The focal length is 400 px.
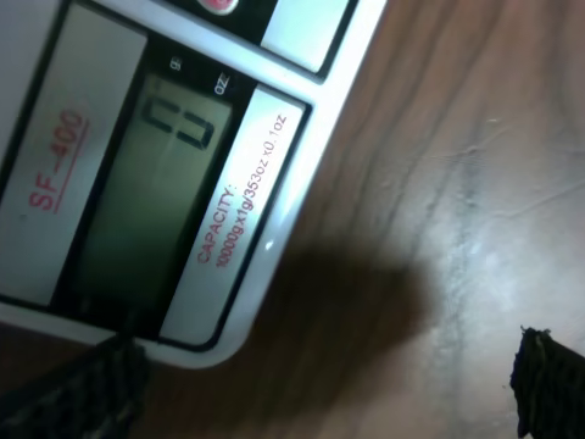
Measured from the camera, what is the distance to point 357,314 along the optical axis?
0.119m

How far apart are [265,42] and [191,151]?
0.101 feet

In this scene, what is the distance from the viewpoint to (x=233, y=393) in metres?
0.121

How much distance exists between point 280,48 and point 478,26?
0.199 feet

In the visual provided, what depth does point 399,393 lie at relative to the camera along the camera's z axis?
0.403ft

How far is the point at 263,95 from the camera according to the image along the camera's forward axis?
0.312 feet

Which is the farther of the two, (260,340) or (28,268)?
(260,340)

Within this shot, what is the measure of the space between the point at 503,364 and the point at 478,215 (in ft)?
0.166

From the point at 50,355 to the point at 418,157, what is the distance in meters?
0.119

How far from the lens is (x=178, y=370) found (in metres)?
0.119

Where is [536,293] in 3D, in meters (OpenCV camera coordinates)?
(0.079, 0.024, 0.120)

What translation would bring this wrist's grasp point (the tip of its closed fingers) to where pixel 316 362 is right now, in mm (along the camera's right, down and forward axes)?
(-1, 10, 26)

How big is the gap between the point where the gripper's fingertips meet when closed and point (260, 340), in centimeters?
3.0

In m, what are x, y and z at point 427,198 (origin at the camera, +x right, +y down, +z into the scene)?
(0.040, -0.006, 0.115)

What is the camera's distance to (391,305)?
11.9 cm

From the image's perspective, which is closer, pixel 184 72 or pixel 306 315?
pixel 184 72

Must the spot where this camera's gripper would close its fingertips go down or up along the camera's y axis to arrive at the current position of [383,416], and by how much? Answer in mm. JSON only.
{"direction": "down", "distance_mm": 29}

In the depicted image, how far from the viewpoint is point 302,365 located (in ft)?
0.395

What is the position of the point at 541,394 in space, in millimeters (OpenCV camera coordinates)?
(56, 39, 83)

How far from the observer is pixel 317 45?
0.311ft

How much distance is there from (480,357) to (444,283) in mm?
29

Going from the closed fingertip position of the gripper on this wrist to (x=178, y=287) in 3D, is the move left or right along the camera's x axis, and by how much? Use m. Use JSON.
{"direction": "left", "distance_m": 0.036}

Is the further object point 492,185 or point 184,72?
point 492,185

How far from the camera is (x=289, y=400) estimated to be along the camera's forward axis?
0.400 ft

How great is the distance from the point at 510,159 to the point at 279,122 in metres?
0.072
